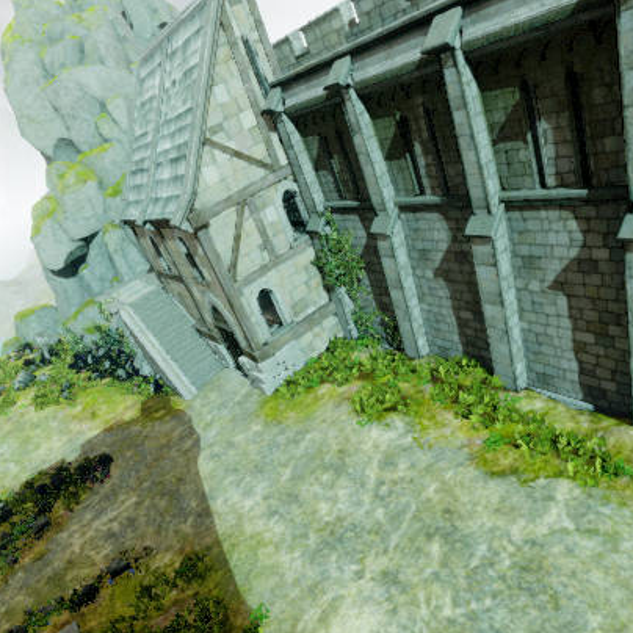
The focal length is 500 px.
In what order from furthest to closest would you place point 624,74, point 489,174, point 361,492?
point 361,492 → point 489,174 → point 624,74

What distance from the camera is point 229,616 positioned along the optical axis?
11.6 m

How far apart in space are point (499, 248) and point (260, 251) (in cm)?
859

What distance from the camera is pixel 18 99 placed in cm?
2988

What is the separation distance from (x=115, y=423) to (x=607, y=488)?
19.1 meters

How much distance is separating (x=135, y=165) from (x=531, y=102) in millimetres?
16921

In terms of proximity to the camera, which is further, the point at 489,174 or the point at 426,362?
the point at 426,362

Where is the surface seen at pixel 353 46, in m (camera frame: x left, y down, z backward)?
(-0.91, -7.17, -13.80)

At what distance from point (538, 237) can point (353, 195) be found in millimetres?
6669

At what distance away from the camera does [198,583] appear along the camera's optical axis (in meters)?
12.8

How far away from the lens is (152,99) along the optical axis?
20824 mm

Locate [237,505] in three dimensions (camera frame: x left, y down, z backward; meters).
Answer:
(2.45, 5.78, -14.94)

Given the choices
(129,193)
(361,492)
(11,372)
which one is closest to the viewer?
(361,492)

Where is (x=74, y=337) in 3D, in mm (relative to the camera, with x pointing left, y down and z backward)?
(15592, 1373, -30870)

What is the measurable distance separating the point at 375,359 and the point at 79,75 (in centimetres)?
2401

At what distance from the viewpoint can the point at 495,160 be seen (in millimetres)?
12700

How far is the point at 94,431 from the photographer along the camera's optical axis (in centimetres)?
2228

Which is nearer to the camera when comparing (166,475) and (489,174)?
(489,174)

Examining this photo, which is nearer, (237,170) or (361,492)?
(361,492)

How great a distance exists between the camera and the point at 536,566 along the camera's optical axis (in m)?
10.1

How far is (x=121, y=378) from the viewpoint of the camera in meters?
26.0

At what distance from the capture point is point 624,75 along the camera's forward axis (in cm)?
942

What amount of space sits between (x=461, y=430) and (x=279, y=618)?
675 centimetres
